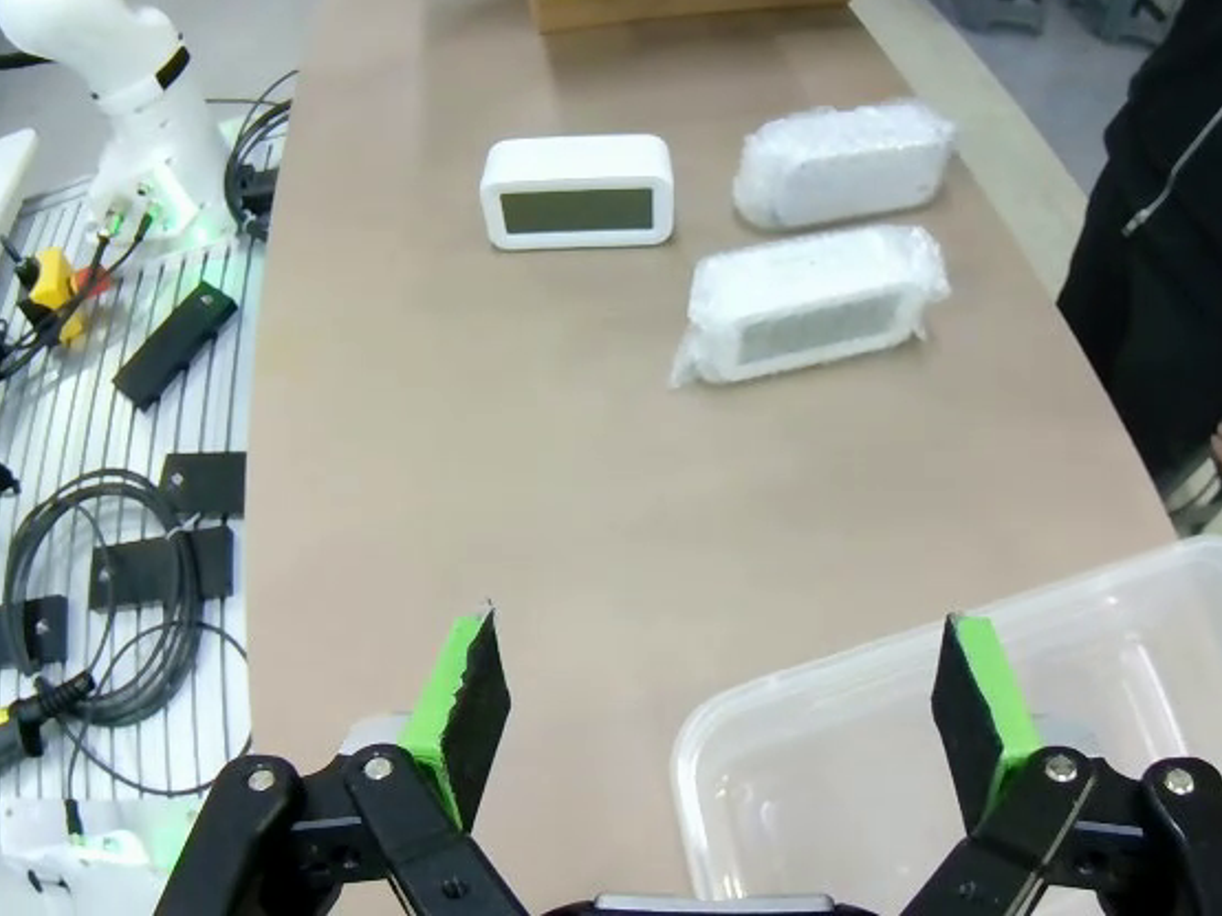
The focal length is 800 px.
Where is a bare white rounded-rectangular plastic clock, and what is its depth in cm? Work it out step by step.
Position in the image: (577, 190)
Opposite edges: (480, 195), (672, 188)
Size in pixels = √((672 − 480)² + (195 − 188)²) = 192 px
Real size ≈ 13.3 cm
Depth = focal length × real size / size in pixels = 800 × 13.3 / 192 = 55.4 cm
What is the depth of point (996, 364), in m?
0.536
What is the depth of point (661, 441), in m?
0.498
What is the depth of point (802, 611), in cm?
44.0
